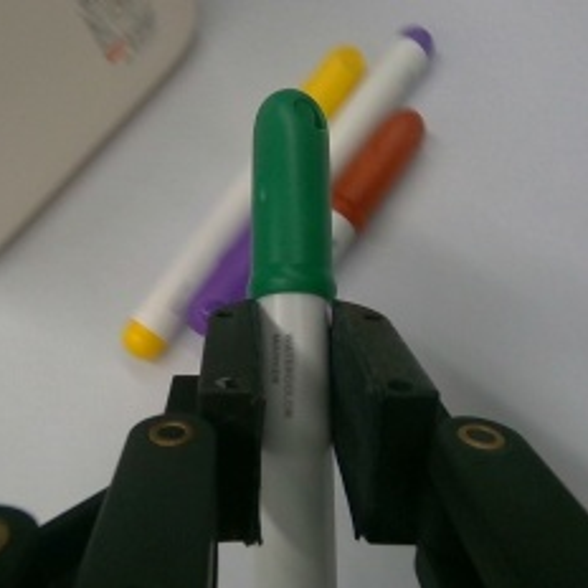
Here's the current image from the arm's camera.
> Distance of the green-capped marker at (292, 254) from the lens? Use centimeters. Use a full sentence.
Looking through the camera, the green-capped marker at (292, 254) is about 10.6 cm away.
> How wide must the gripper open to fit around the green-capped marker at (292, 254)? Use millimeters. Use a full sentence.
The true width of the green-capped marker at (292, 254) is 17 mm.
